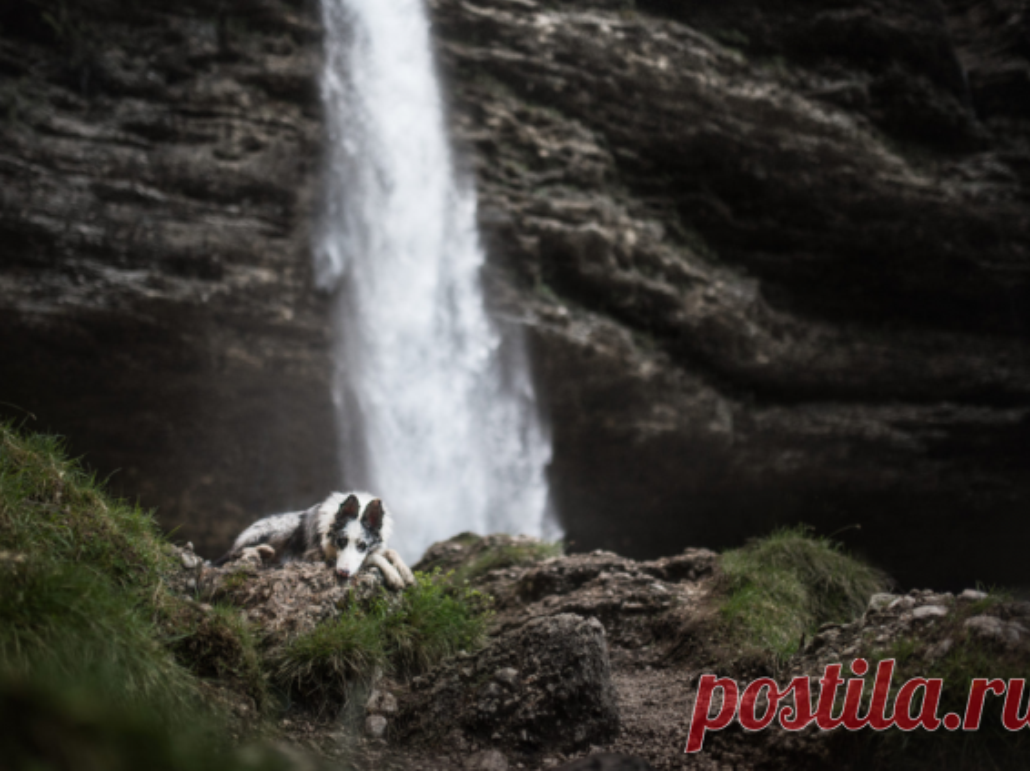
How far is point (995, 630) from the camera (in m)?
2.72
